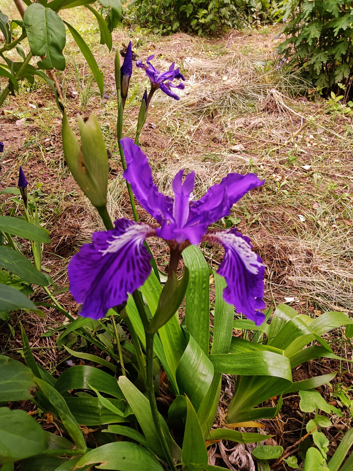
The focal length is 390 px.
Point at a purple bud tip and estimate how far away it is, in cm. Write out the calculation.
Location: (127, 62)
Edge pixels: (124, 75), (130, 41)
Size in the image = √((130 − 124)² + (75 − 41)²) = 35 px
Actual size ≈ 2.7 cm
Distance = focal length × actual size / size in the image = 390 × 2.7 / 35 = 30.1 cm
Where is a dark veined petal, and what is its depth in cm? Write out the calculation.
Location: (110, 267)
Edge pixels: (80, 314), (144, 222)
Size in the image = √((144 − 80)² + (314 − 222)²) = 112 px
Actual size ≈ 5.7 cm
Distance = focal length × actual size / size in the image = 390 × 5.7 / 112 = 19.8 cm
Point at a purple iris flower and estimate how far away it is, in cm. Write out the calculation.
Location: (178, 231)
Edge pixels: (70, 260), (236, 229)
Size in the image = √((236 − 70)² + (260 − 229)²) = 169 px
Actual size ≈ 9.3 cm
Distance = focal length × actual size / size in the image = 390 × 9.3 / 169 = 21.5 cm
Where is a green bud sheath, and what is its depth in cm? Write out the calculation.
Location: (87, 158)
Edge pixels: (77, 116), (99, 206)
Size in the image = √((99 − 77)² + (206 − 116)²) = 93 px
Actual size ≈ 4.6 cm
Distance = focal length × actual size / size in the image = 390 × 4.6 / 93 = 19.3 cm
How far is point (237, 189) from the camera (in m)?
0.23
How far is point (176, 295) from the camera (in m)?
0.19
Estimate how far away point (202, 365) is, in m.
0.29
